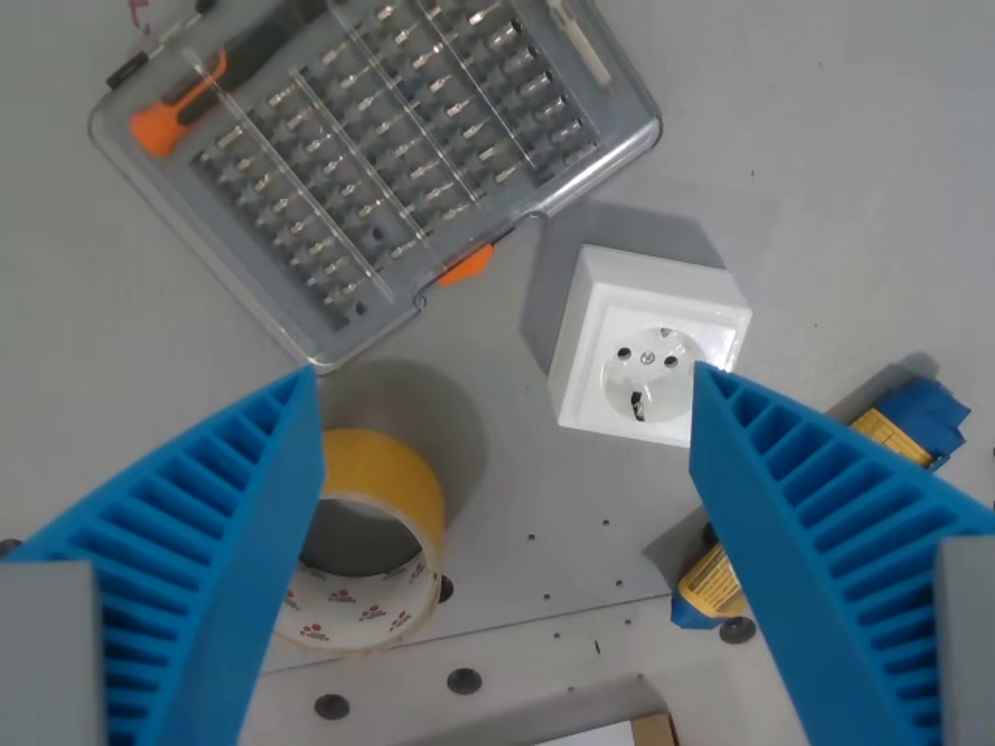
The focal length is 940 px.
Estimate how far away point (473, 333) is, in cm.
39.9
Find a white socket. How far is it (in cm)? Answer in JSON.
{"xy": [644, 317], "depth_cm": 34.7}
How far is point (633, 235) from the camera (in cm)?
38.2
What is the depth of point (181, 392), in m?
0.407
